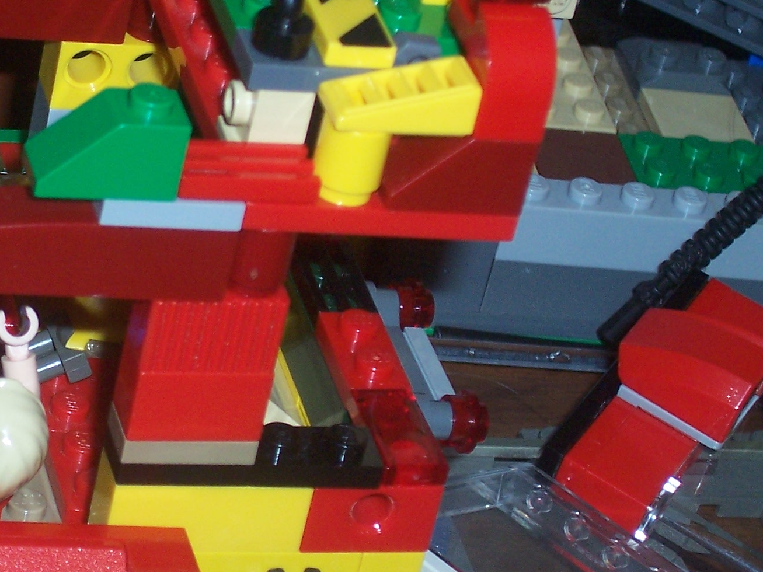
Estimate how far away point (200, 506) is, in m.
0.411
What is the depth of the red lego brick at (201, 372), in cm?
40.3
